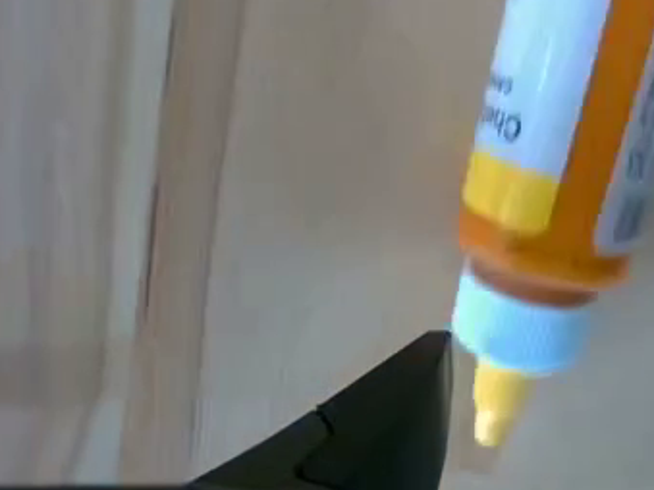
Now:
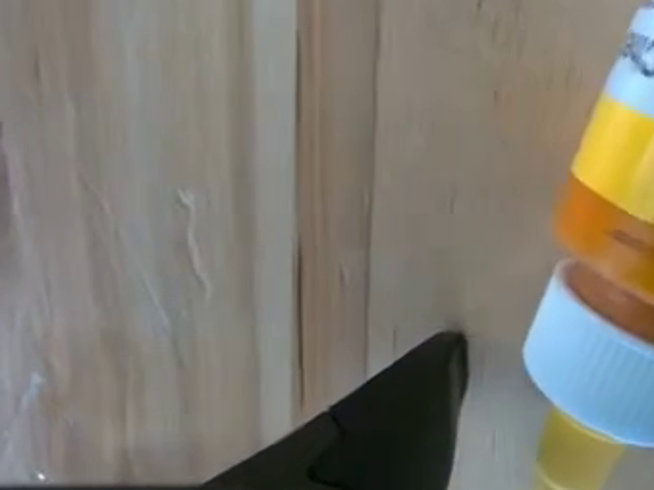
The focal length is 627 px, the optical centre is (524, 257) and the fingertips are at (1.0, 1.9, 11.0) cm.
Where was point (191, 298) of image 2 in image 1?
[51, 220]
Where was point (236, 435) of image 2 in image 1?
[82, 337]
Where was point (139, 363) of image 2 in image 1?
out of view
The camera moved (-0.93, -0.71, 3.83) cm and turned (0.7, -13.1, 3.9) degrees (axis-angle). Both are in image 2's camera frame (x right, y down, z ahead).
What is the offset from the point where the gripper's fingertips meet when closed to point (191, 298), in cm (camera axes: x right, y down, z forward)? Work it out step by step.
Match in image 1: (51, 220)
Lens distortion: too large to triangulate
Depth by eye ≈ 9.9 cm
Right of the camera = (x − centre x) × depth / focal length = (191 − 524) × 9.9 / 627 = -5.3 cm
Down from the camera = (y − centre y) × depth / focal length = (298 − 257) × 9.9 / 627 = 0.6 cm
Offset = (right, down, depth) − fingertips = (-5.3, 0.6, 9.9) − (1.0, 1.9, 11.0) = (-6.3, -1.3, -1.1) cm
Is that point where the fingertips would close? no
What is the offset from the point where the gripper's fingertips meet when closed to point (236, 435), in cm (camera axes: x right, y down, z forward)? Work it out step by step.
Match in image 1: (82, 337)
Lens distortion: small
Corrected for the turn = (82, 337) rotated by (-0.7, 13.1, -3.9) degrees = (275, 357)
Disparity in y = 357 − 435 = -78 px
Pixels from centre = 357 − 257 = 100 px
Depth = (focal length × move down − pixels from centre × move ahead) / disparity = (627 × (-0.71) − 100 × 3.83) / (-78) = (-445.17 − 383) / (-78) = -828.17 / (-78) = 10.6 cm
Right of the camera = (x − centre x) × depth / focal length = (236 − 524) × 10.6 / 627 = -4.9 cm
Down from the camera = (y − centre y) × depth / focal length = (435 − 257) × 10.6 / 627 = 3.0 cm
Offset = (right, down, depth) − fingertips = (-4.9, 3.0, 10.6) − (1.0, 1.9, 11.0) = (-5.9, 1.1, -0.4) cm
Is that point where the fingertips would close? no
